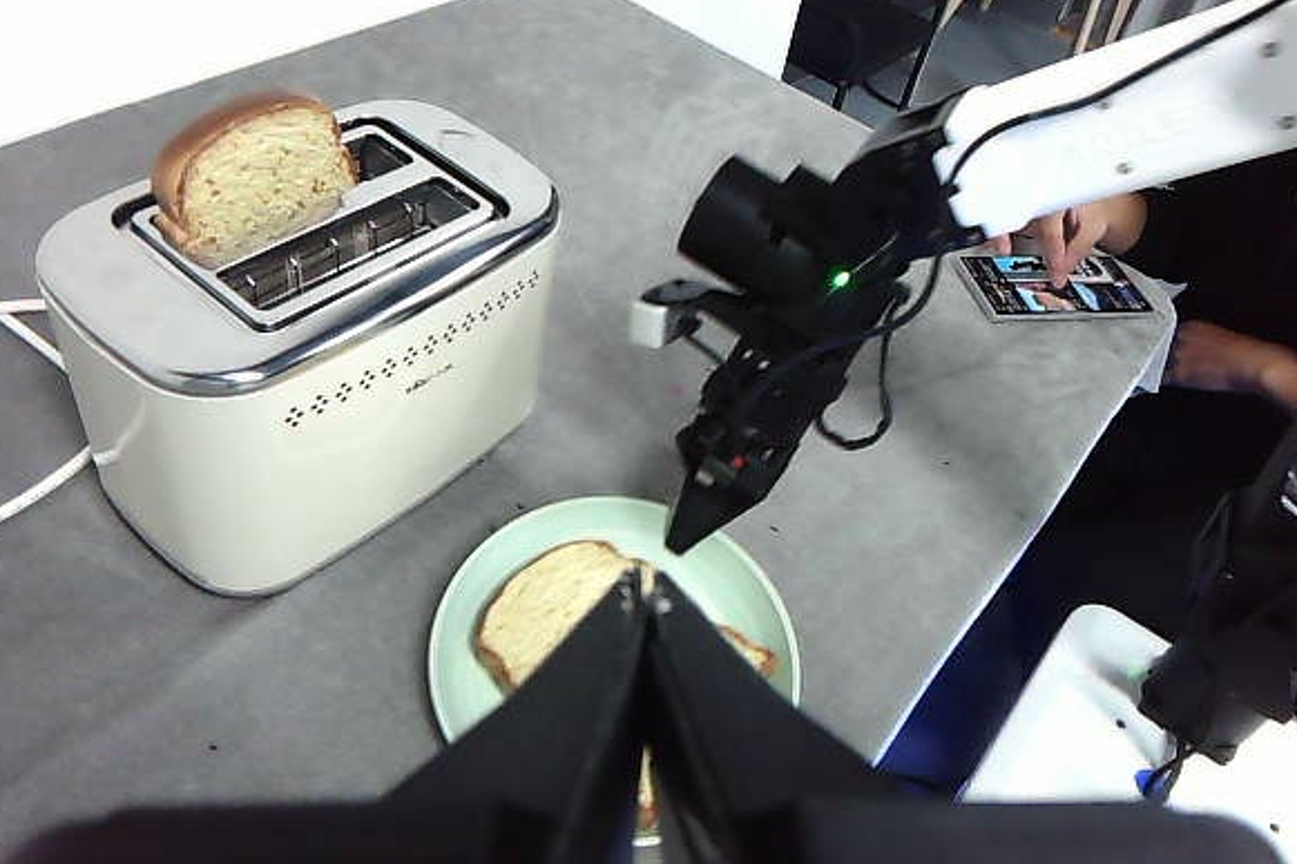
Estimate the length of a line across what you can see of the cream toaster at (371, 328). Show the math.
Actual span ≈ 25.6 cm
Edge pixels: (84, 432), (552, 263)
Span in the image = √((552 - 84)² + (432 - 263)²) = 498 px
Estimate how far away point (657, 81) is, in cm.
104.5
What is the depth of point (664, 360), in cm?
75.2
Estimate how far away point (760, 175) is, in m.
0.48
